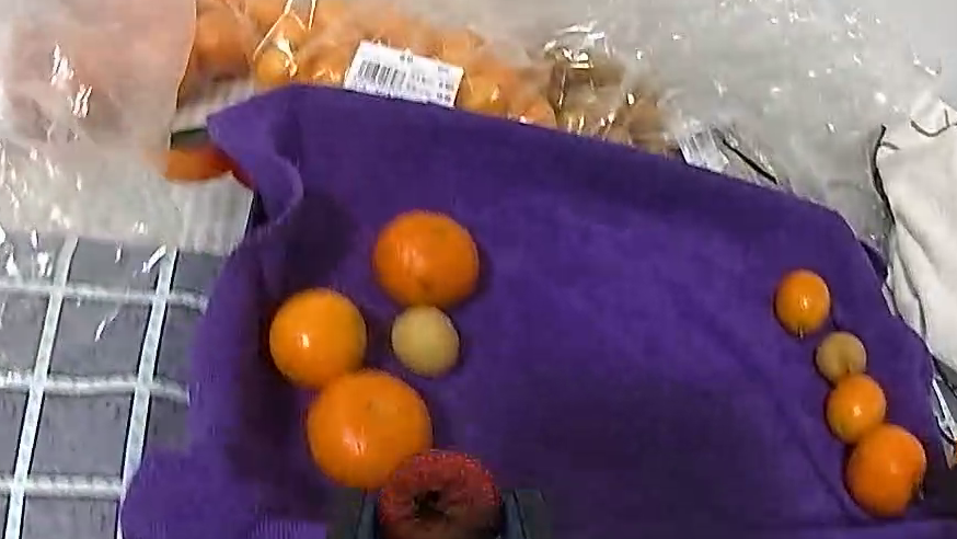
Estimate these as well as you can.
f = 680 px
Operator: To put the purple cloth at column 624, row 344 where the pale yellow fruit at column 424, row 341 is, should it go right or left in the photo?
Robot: Left
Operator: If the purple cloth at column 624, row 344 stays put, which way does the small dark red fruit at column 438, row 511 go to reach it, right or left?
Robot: Right
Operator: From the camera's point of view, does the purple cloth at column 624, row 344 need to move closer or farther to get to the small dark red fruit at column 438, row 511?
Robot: Closer
